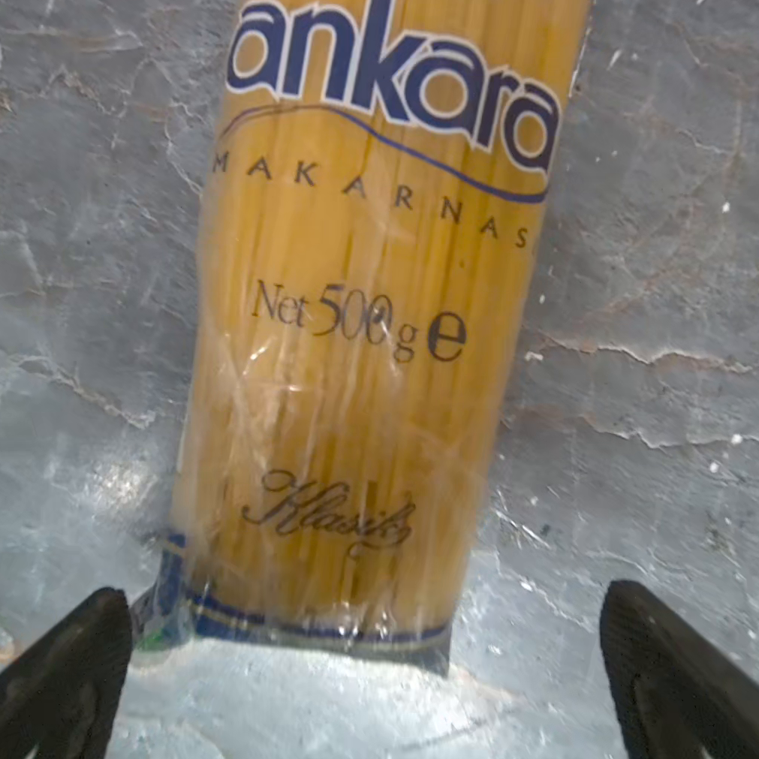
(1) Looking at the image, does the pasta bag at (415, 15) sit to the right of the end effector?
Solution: Yes.
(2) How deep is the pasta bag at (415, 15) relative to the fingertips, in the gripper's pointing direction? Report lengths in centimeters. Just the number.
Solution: 4.7
